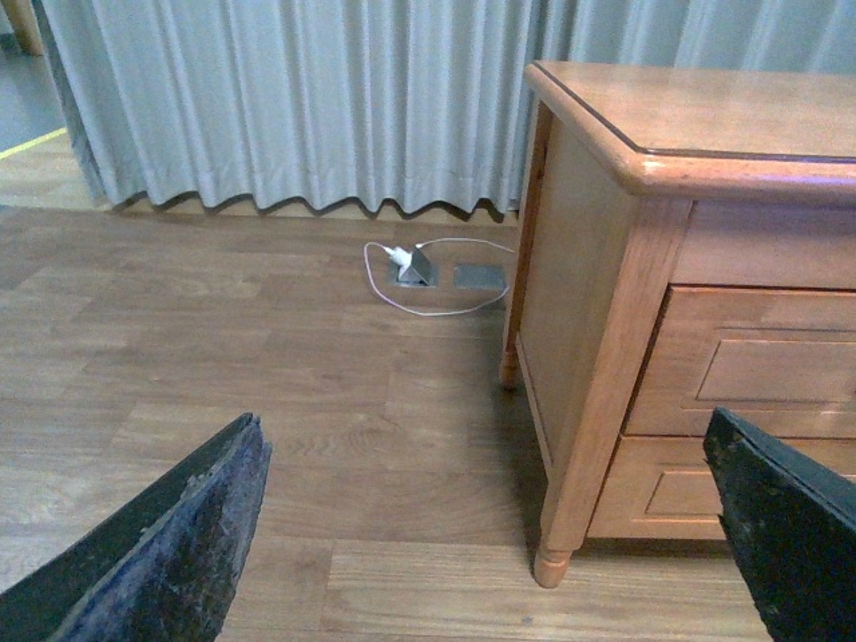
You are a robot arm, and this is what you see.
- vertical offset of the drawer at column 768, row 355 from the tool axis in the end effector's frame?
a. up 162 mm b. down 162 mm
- b. down 162 mm
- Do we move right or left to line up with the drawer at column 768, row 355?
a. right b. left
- a. right
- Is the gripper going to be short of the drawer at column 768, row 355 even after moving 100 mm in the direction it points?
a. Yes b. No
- a. Yes
